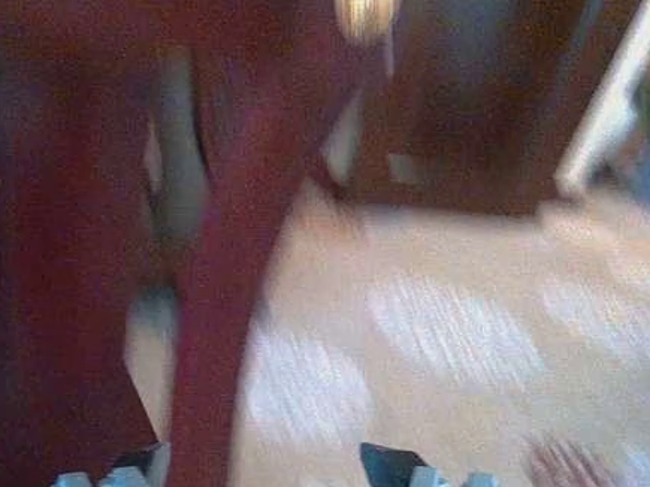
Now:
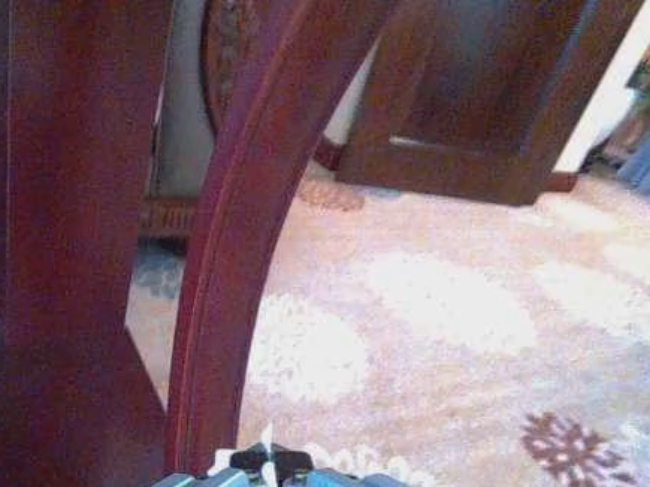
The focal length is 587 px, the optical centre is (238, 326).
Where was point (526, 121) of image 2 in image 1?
[523, 140]
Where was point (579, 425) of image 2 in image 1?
[580, 447]
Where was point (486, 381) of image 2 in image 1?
[486, 407]
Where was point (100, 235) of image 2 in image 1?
[98, 285]
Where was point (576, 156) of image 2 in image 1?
[578, 170]
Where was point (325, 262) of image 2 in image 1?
[324, 290]
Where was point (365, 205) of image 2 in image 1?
[366, 234]
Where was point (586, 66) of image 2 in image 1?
[580, 84]
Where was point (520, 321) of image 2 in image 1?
[521, 343]
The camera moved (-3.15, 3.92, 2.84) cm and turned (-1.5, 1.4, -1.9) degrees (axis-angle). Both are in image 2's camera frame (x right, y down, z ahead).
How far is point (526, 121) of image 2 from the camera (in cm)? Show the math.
Same point in image 1: (523, 140)
Lens distortion: small
Corrected for the turn = (523, 140) rotated by (1.5, -1.4, 1.9) degrees = (514, 135)
Disparity in y = 135 - 121 = 14 px
Pixels from centre = 135 - 326 = -191 px
Depth = (focal length * move down - pixels from centre * move ahead) / disparity = (587 * 3.92 - (-191) * 2.84) / 14 = (2301.04 - (-542.44)) / 14 = 2843.48 / 14 = 203.1 cm
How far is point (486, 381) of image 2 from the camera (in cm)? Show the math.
Same point in image 1: (486, 407)
Lens distortion: small
Corrected for the turn = (486, 407) rotated by (1.5, -1.4, 1.9) degrees = (466, 398)
Disparity in x = 466 - 486 = -20 px
Pixels from centre = 466 - 238 = 228 px
Depth = (focal length * move right - pixels from centre * move ahead) / disparity = (587 * (-3.15) - 228 * 2.84) / (-20) = (-1849.05 - 647.52) / (-20) = -2496.57 / (-20) = 124.8 cm
